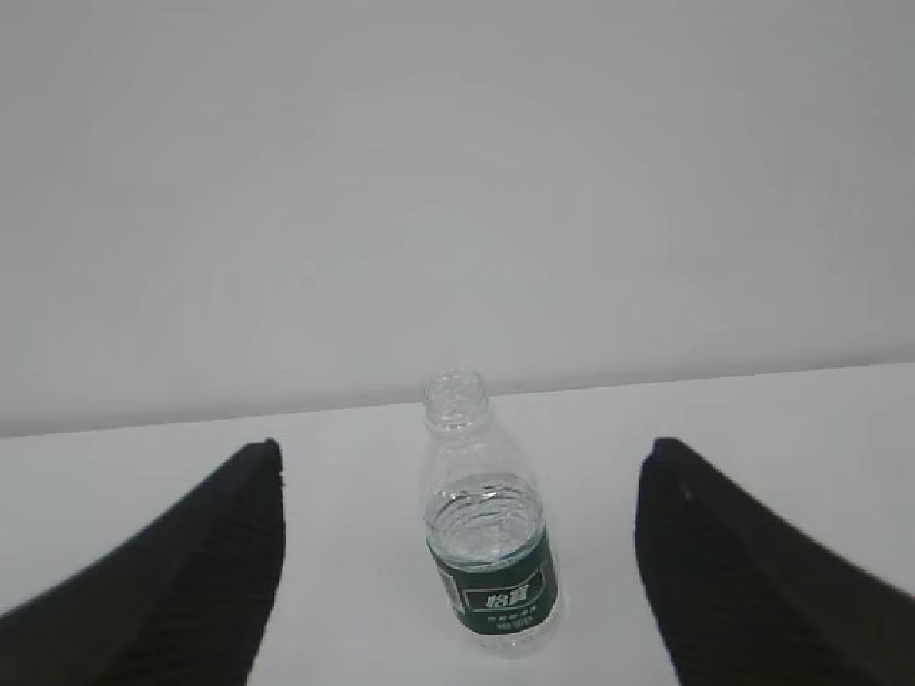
gripper line to the bottle, vertical (wrist cam) - Down: 16.7 cm
hand-frame displacement to the dark green label - Right: 2.8 cm, down: 20.7 cm, forward: 16.6 cm
left or right from the fingertips to the bottle - Right
the bottle ahead of fingertips along the gripper's pointing direction - 16.7 cm
